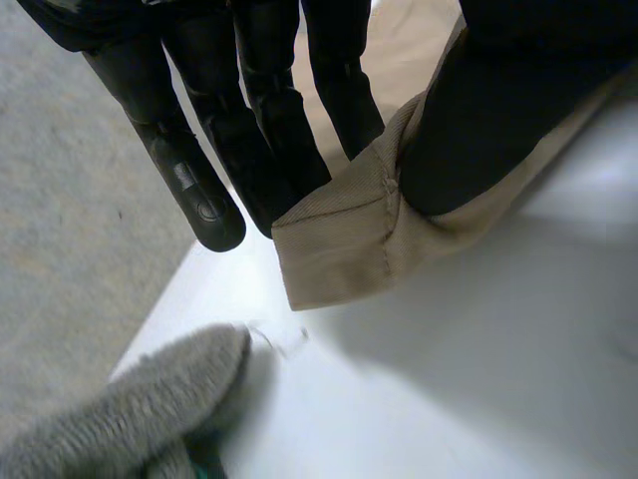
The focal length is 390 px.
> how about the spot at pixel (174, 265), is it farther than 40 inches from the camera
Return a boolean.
false
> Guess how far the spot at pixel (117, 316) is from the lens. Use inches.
20.6 inches
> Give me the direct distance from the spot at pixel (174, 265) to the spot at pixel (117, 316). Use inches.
3.9 inches
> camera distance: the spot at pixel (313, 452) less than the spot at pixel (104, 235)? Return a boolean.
true
